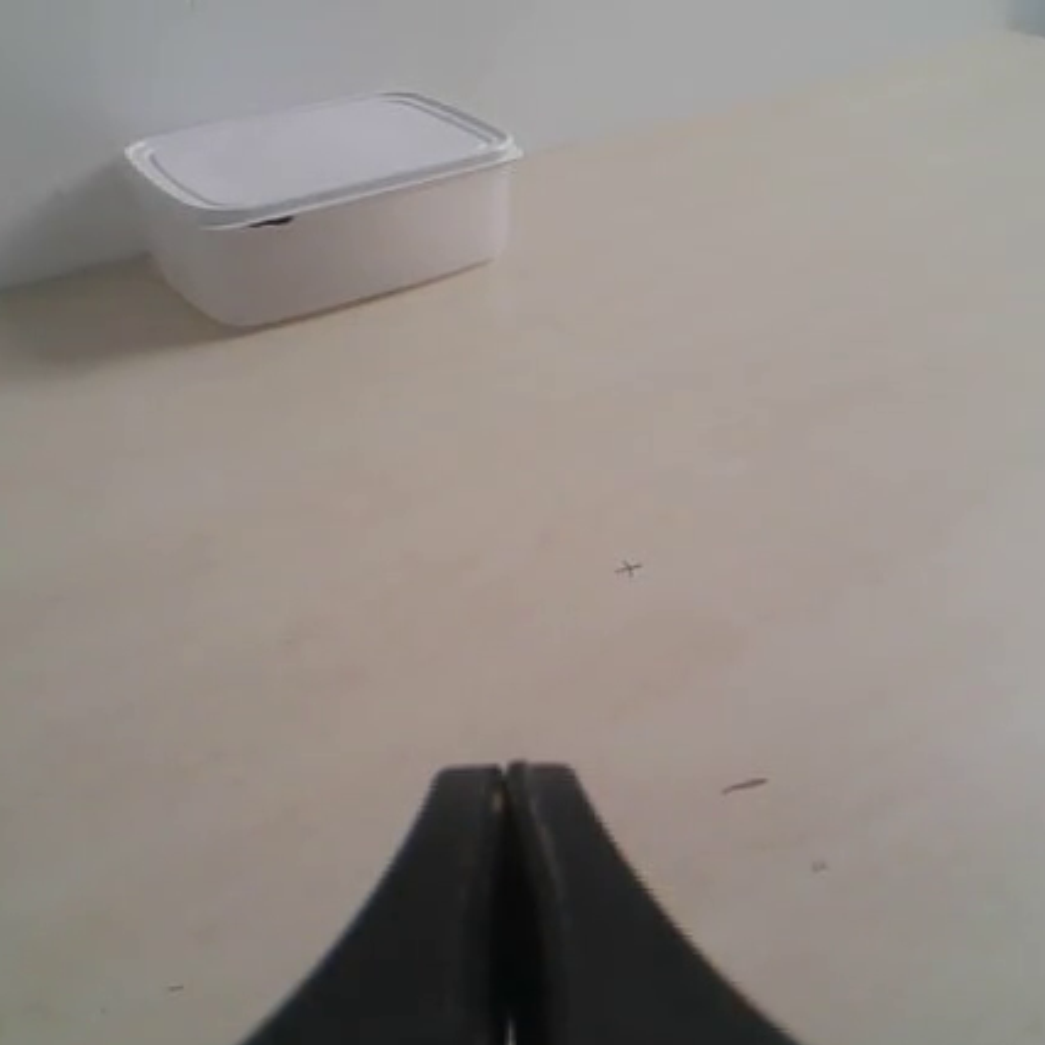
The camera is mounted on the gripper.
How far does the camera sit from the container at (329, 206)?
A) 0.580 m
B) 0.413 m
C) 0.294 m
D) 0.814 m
A
